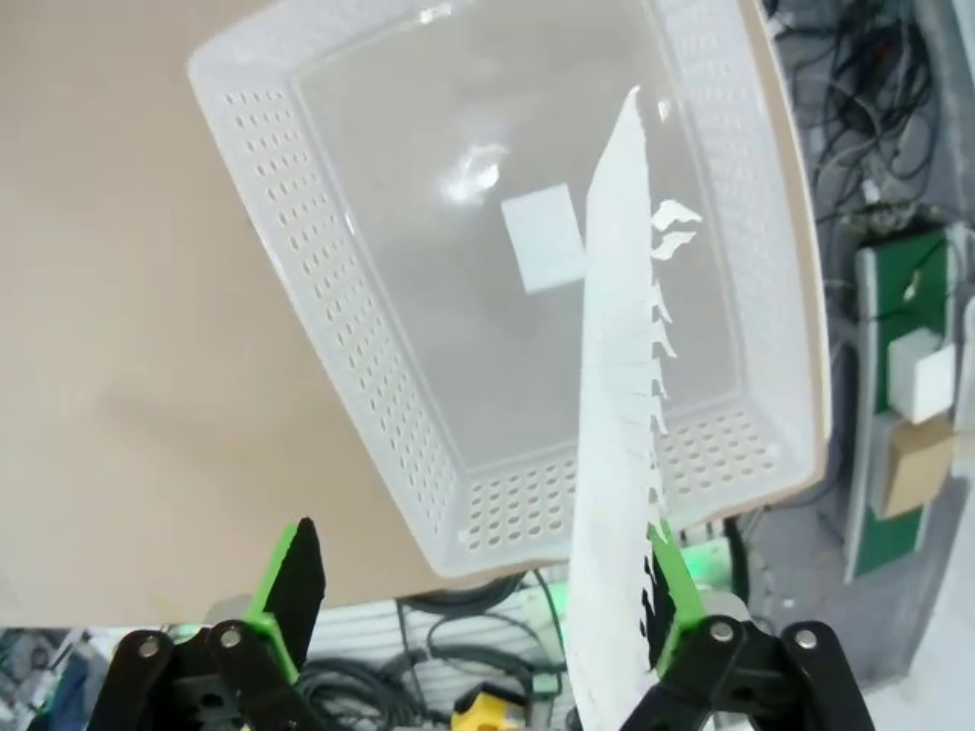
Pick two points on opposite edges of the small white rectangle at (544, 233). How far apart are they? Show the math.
True size ≈ 5.2 cm
Opposite edges: (532, 192), (560, 285)
Size in pixels = √((560 − 532)² + (285 − 192)²) = 97 px
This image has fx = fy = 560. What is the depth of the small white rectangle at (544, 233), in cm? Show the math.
Depth = focal length × true size / size in pixels = 560 × 5.2 / 97 = 30.0 cm
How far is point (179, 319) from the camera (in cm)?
31.3
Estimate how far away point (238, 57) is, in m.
0.188
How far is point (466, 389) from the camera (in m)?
0.325
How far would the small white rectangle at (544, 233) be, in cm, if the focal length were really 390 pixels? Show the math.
Depth = focal length × true size / size in pixels = 390 × 5.2 / 97 = 20.9 cm
